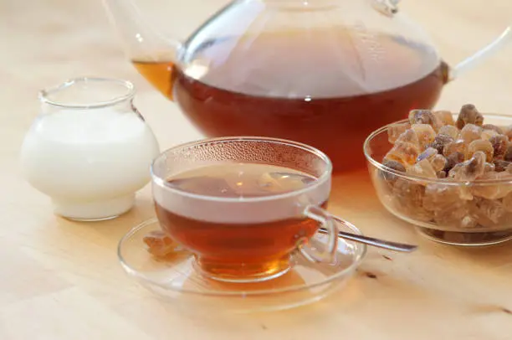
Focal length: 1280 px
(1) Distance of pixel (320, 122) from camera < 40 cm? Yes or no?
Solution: No
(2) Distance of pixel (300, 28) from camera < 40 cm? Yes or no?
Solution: No
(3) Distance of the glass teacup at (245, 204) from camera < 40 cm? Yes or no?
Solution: No
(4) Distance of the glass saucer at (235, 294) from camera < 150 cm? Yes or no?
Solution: Yes
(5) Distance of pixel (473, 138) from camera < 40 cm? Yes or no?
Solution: No
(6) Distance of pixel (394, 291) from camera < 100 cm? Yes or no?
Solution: Yes
